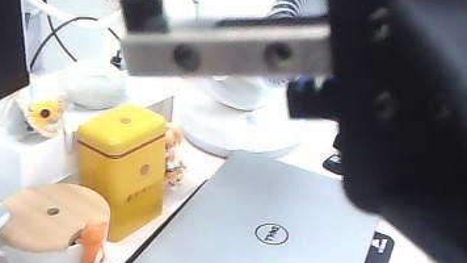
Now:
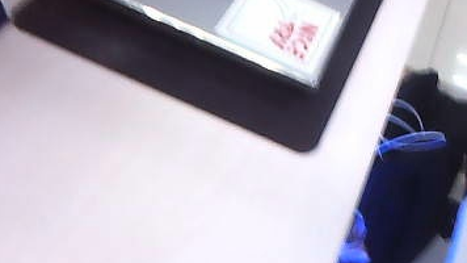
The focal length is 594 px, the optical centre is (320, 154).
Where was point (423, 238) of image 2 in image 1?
out of view
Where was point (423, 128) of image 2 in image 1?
out of view
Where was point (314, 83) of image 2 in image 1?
out of view
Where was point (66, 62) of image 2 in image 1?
out of view
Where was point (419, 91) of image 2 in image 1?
out of view
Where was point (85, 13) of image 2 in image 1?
out of view
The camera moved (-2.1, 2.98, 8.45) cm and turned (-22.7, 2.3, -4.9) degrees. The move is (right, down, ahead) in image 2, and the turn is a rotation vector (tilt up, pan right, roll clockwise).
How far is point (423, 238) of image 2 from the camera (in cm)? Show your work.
In image 1: out of view, so can't triangulate
Depth ≈ 111.9 cm
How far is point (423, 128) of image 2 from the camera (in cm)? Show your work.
In image 1: out of view, so can't triangulate
Depth ≈ 107.0 cm
